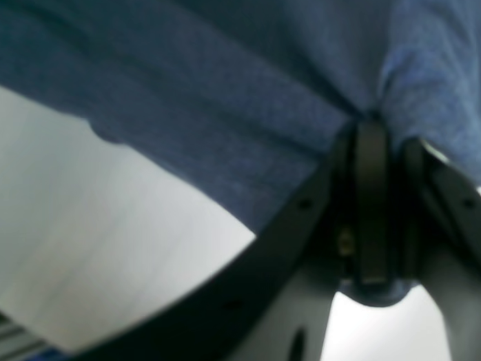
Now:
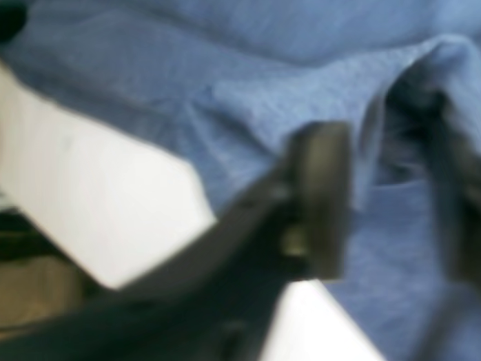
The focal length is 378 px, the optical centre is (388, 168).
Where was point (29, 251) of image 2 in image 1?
out of view
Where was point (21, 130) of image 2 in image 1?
out of view
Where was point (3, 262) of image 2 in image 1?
out of view
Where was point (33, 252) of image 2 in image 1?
out of view
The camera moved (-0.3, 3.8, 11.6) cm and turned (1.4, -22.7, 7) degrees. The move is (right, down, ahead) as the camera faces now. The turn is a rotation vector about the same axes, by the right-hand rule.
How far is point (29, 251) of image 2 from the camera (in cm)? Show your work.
In image 1: out of view, so can't triangulate
Estimated depth ≈ 86.5 cm
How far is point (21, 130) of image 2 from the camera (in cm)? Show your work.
In image 1: out of view, so can't triangulate
Estimated depth ≈ 41.5 cm
